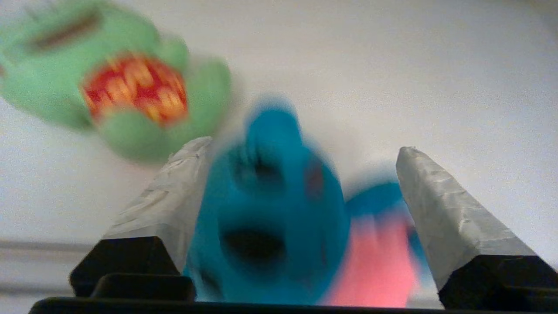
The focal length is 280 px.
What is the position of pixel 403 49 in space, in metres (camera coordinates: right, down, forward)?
(0.175, -0.151, 0.397)

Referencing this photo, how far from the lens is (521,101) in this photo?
1.244 ft

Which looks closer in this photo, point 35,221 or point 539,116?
point 35,221

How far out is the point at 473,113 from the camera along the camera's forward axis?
0.359 meters

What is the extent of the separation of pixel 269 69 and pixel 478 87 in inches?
10.96

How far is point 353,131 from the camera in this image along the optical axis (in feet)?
1.067

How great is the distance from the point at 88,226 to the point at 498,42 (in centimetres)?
57.9

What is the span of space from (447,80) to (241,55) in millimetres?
272

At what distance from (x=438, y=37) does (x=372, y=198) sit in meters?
0.328

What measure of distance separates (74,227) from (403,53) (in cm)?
43.0

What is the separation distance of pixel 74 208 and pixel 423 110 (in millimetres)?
384

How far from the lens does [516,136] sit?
0.350m

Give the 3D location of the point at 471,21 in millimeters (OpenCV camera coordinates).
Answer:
(303, -214, 447)

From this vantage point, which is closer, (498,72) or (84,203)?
(84,203)

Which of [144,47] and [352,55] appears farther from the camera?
[352,55]

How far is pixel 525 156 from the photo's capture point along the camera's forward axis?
337 mm

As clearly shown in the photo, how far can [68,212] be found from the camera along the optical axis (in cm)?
25.5

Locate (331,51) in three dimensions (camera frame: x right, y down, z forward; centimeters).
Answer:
(7.3, -14.1, 38.0)

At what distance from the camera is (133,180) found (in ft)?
0.898

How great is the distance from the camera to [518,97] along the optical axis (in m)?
0.382

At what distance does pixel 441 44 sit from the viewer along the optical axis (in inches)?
16.25
